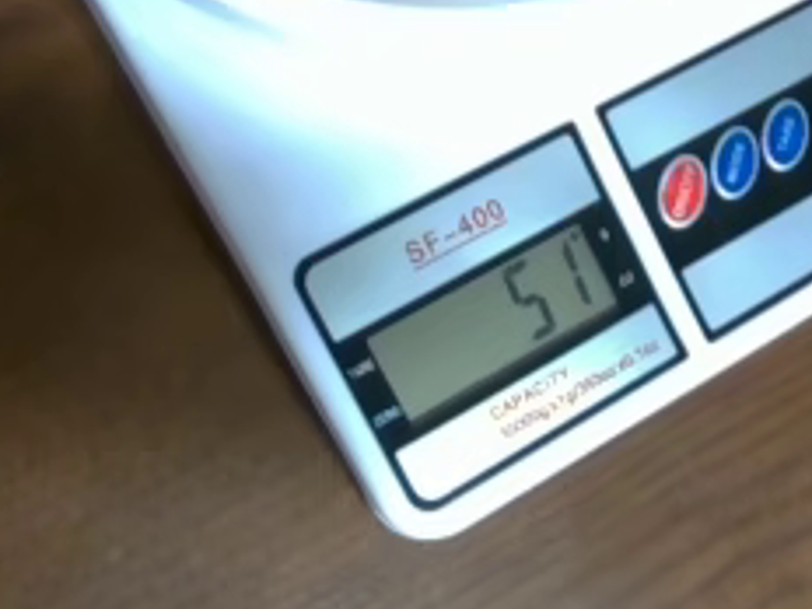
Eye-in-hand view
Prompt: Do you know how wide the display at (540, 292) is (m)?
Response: About 0.019 metres.

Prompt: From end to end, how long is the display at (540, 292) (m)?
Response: It measures roughly 0.050 metres.

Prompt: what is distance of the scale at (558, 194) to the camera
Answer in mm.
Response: 232 millimetres, roughly.

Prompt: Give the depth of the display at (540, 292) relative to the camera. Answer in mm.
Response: Close to 231 millimetres.

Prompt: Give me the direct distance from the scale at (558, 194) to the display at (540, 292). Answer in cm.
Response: My estimate is 2.1 centimetres.

